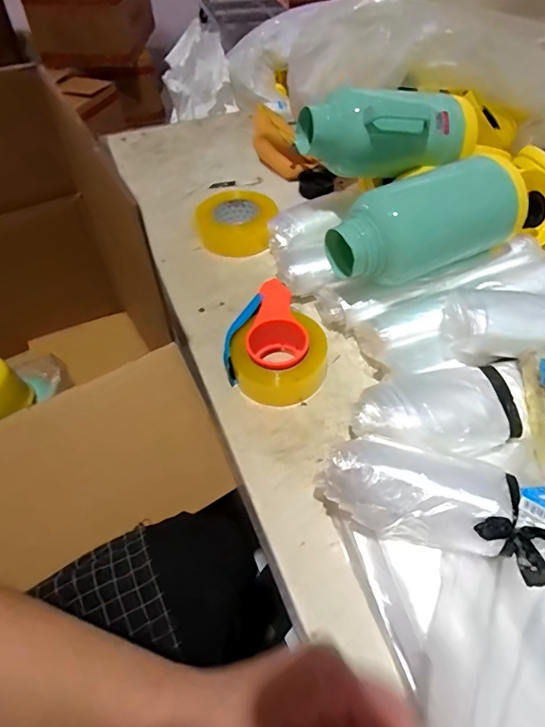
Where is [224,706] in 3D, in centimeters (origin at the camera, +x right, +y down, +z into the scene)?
(-2.2, 16.2, 23.5)

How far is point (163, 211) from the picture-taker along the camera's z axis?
0.87 m

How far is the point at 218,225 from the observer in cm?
77.9

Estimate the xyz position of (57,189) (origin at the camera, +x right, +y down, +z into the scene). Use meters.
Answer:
(-0.360, -0.297, 0.787)

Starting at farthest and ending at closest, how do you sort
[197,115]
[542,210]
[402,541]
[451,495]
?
[197,115] → [542,210] → [402,541] → [451,495]

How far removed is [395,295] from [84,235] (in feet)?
1.99

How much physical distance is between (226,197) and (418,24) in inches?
15.79

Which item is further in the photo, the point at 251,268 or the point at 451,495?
the point at 251,268

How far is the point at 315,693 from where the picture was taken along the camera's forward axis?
0.23 m

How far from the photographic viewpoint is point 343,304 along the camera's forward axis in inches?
24.58

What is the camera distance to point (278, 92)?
120.7 centimetres

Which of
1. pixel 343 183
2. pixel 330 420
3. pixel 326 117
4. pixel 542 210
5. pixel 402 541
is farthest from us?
pixel 343 183

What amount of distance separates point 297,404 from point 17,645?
0.36 meters

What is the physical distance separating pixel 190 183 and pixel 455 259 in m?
0.57

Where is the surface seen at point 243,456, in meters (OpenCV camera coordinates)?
(-0.032, 0.104, 0.546)

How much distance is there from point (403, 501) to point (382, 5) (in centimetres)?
76.0

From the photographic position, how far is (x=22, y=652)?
301 millimetres

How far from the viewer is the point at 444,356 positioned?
552 mm

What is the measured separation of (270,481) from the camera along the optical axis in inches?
20.49

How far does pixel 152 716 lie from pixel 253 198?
0.72m

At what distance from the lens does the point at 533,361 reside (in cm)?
51.4

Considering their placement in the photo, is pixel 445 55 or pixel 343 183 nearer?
pixel 445 55

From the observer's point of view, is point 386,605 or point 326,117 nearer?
point 386,605
